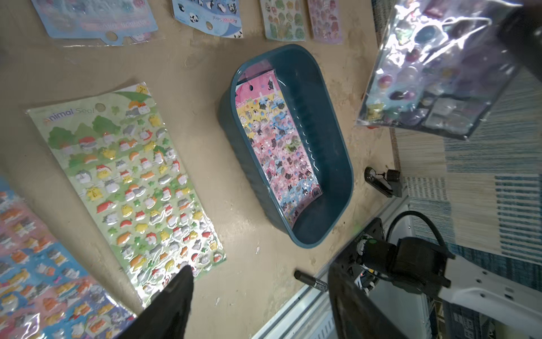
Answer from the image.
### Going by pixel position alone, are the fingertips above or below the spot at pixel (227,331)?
above

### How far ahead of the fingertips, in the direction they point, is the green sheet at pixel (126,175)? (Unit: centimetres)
approx. 11.1 centimetres

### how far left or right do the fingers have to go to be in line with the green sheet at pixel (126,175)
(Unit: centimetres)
left 14.3 centimetres

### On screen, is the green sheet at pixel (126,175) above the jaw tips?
yes

